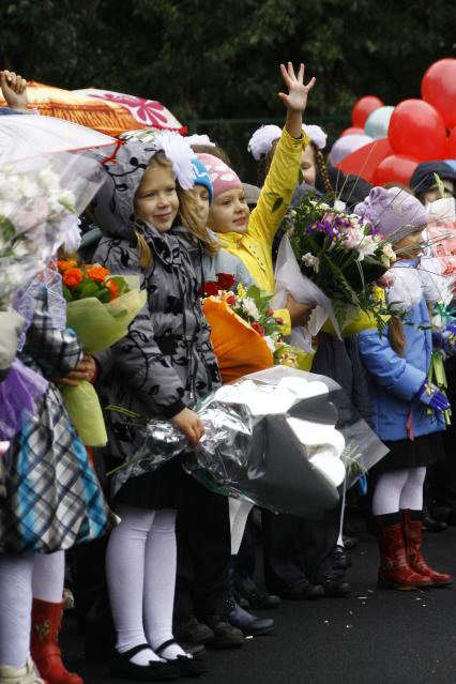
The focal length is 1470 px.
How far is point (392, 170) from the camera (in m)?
10.633
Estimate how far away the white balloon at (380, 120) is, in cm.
1300.0
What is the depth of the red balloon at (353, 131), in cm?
1357.8
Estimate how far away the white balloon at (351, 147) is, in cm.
1286.7
